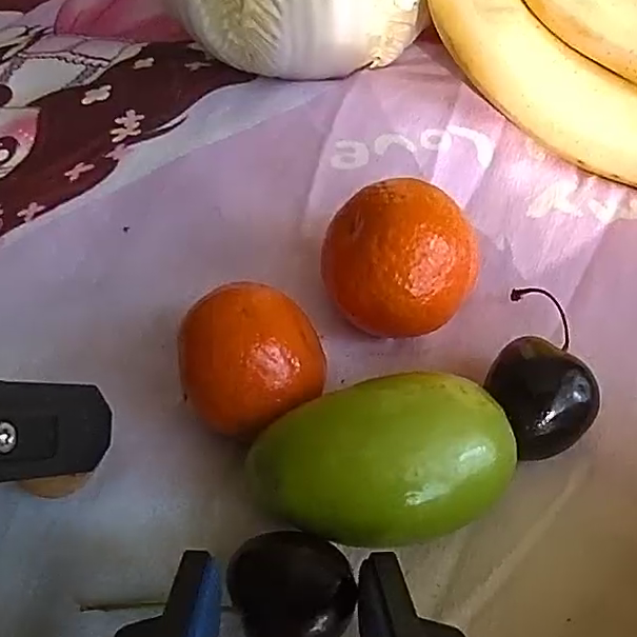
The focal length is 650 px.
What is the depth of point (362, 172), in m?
0.196
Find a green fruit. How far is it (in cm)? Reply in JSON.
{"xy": [395, 457], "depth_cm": 12.3}
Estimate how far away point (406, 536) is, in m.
0.128
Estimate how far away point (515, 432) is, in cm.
13.8
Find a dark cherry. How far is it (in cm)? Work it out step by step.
Location: (290, 580)
Opposite edges: (240, 614), (351, 571)
Span in pixels = sqrt((351 - 240)**2 + (614 - 571)**2) = 119 px
Physical span ~ 2.3 cm
Distance = focal length * physical span / span in pixels = 650 * 2.3 / 119 = 12.6 cm
